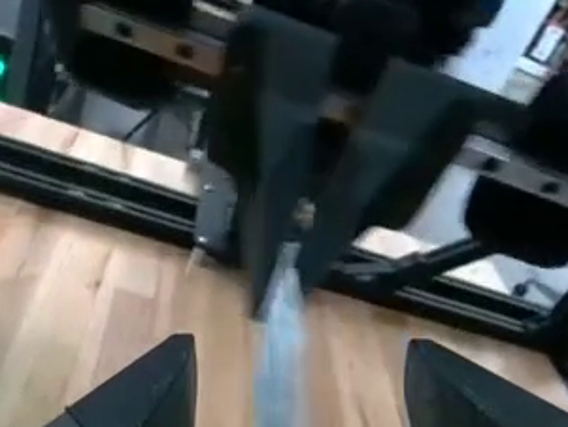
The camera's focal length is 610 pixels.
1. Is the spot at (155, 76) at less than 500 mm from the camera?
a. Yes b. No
a
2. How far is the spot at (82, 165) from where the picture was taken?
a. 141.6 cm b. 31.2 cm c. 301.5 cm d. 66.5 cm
d
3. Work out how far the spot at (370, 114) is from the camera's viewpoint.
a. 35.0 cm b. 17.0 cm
b
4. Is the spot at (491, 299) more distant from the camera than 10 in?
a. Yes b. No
a
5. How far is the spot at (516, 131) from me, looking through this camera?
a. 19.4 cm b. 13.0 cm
a
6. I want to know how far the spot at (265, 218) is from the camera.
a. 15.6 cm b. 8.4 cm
a
